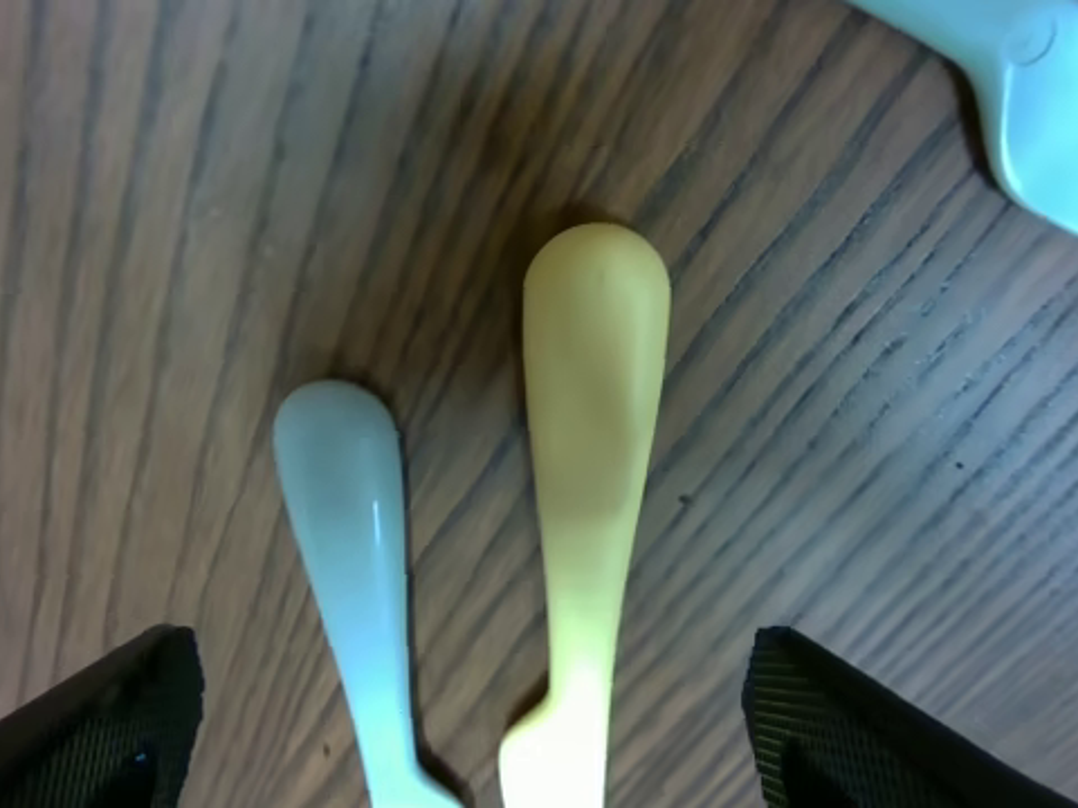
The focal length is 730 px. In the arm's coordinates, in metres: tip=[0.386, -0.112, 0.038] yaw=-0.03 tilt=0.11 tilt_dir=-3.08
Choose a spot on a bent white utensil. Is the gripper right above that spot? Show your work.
Bent white utensil: at (335, 434)
Spot straight below the gripper: (487, 486)
Gap right in the picture ≈ -0.025 m
Gap up in the picture ≈ 0.012 m
Picture right, in the arm's axes = (cos(yaw), sin(yaw)) = (cos(-0.03), sin(-0.03)) = (1.000, -0.030)
Picture up, in the arm's axes = (-sin(yaw), cos(yaw)) = (0.030, 1.000)
Move = gap right * picture right + gap up * picture up = -0.025 * (1.000, -0.030) + 0.012 * (0.030, 1.000) = (-0.025, 0.013) m
New position = tip + move = (0.386, -0.112) + (-0.025, 0.013) = (0.361, -0.099) m
Length of the move = sqrt((-0.025)^2 + 0.013^2) = 0.028 m
Lined up (within 0.02 m)? 0.028 >= 0.02, so no
